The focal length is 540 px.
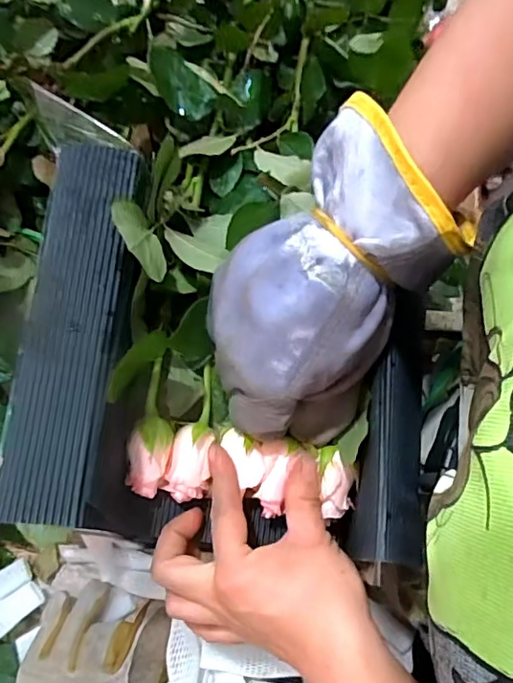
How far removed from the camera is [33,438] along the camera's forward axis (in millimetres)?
266

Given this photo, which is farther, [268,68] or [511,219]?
[268,68]

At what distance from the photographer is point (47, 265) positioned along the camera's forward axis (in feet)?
1.002

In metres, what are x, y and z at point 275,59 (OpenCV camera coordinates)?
(0.017, -0.224, 0.496)

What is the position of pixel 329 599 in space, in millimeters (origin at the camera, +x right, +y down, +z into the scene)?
(36, 129, 250)

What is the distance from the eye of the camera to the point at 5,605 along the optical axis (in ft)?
1.303

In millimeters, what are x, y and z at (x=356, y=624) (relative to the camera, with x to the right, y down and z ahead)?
(49, 139, 242)

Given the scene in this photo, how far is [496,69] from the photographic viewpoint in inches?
10.05

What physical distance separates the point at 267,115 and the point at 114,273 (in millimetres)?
208

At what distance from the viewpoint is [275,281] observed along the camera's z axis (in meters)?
0.265

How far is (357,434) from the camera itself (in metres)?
0.304

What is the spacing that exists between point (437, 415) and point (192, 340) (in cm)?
15.8

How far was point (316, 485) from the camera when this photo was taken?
299mm

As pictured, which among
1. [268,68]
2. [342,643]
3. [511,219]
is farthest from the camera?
[268,68]

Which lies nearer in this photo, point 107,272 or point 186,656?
point 107,272

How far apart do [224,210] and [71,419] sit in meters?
0.196

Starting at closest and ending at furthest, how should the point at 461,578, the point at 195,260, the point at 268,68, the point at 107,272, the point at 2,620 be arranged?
the point at 461,578 → the point at 107,272 → the point at 195,260 → the point at 2,620 → the point at 268,68

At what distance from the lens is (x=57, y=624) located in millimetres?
383

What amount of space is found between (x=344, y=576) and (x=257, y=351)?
0.404 ft

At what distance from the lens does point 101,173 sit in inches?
12.82

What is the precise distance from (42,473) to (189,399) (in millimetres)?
101

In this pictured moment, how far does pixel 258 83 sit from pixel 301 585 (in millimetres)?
360

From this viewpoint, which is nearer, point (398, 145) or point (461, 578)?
point (461, 578)
